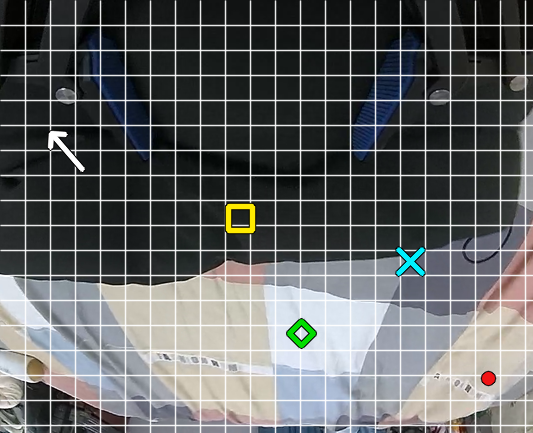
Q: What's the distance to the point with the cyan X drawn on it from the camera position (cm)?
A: 31.8 cm
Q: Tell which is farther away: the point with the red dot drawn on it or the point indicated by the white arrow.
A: the point with the red dot drawn on it
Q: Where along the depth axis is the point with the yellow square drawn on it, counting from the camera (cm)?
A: 11.4 cm
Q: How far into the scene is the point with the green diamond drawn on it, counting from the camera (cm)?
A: 40.7 cm
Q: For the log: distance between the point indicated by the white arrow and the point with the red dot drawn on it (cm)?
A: 68.9 cm
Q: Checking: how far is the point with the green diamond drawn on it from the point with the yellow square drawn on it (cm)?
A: 34.2 cm
